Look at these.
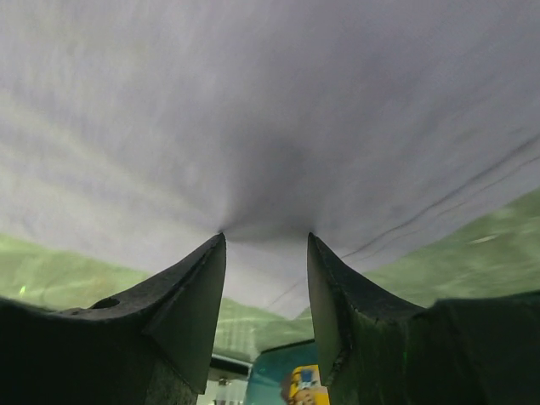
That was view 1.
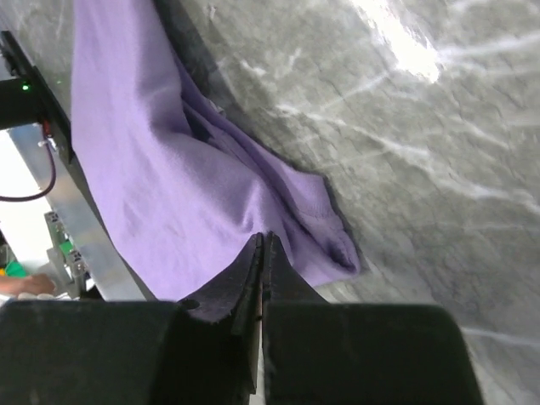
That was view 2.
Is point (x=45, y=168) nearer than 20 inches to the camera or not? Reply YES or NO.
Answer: NO
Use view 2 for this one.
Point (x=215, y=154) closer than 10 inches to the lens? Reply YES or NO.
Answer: YES
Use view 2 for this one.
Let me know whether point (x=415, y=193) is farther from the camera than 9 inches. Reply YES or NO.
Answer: NO
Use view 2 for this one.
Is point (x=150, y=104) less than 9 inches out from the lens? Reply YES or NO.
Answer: YES
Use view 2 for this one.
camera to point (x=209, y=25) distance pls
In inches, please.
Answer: about 6.8 inches
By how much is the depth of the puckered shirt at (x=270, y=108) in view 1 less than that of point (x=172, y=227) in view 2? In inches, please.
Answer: 5.6 inches
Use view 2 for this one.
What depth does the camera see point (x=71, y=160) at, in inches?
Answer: about 19.3 inches
